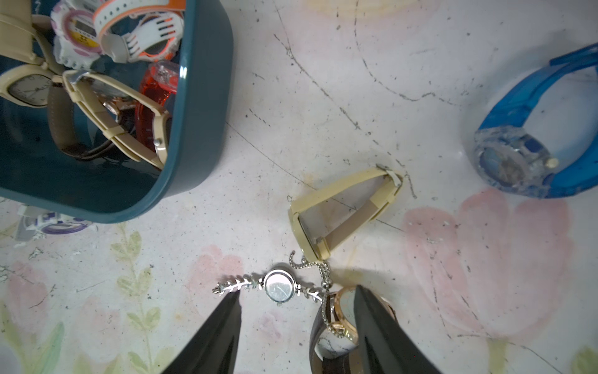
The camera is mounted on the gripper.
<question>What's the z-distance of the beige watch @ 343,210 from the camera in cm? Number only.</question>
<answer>15.8</answer>
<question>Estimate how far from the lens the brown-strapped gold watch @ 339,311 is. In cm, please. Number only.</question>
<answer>13.7</answer>
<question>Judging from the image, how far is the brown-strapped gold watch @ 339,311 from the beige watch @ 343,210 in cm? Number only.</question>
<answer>6.3</answer>
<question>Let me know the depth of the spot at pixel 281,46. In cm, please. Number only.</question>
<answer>15.7</answer>
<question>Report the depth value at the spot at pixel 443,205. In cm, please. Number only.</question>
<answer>14.6</answer>
